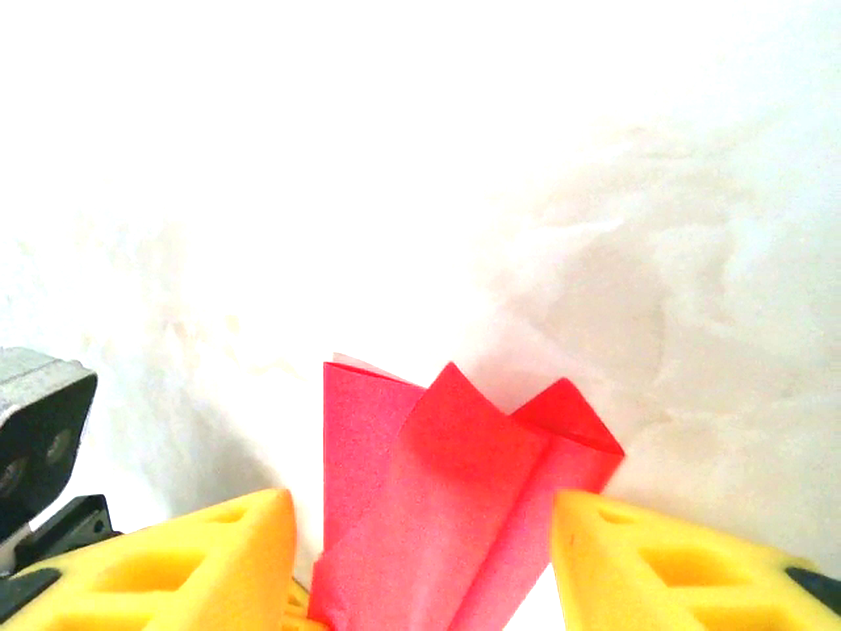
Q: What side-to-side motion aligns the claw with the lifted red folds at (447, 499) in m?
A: right: 0.005 m
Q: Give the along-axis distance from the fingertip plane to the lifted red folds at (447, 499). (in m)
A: approx. 0.016 m
